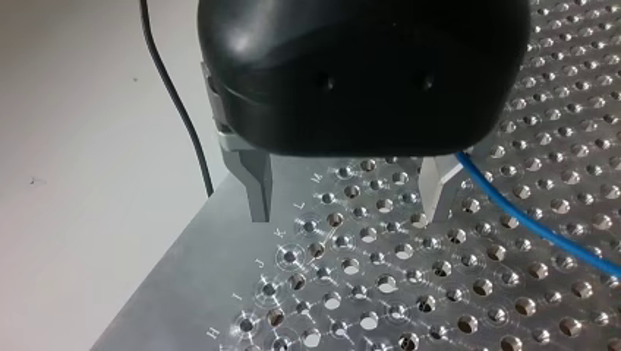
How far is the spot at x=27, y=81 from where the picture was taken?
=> Approx. 53.6 inches.
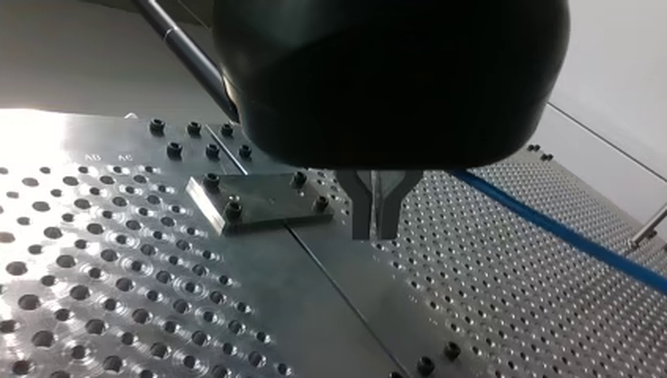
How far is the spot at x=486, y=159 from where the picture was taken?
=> Approx. 3.5 inches.
